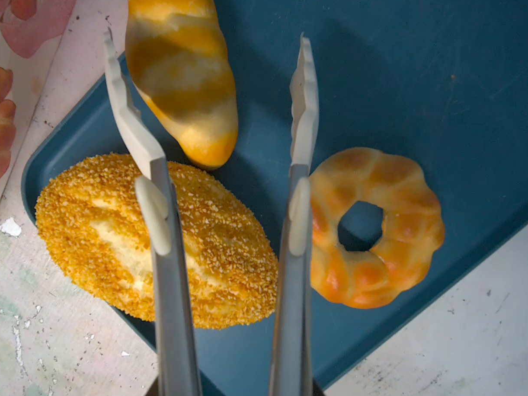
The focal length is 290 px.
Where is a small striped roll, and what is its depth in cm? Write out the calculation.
Position in the image: (174, 45)
Edges: (129, 69), (226, 46)
Size in the image = sqrt((226 - 129)^2 + (69 - 46)^2) = 100 px
Physical size: about 5.8 cm
Depth = focal length * physical size / size in the image = 290 * 5.8 / 100 = 16.8 cm
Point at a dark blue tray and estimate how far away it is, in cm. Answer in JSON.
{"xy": [474, 51], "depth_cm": 20.2}
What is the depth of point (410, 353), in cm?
24.6
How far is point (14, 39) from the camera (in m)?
0.161
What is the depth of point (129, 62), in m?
0.172
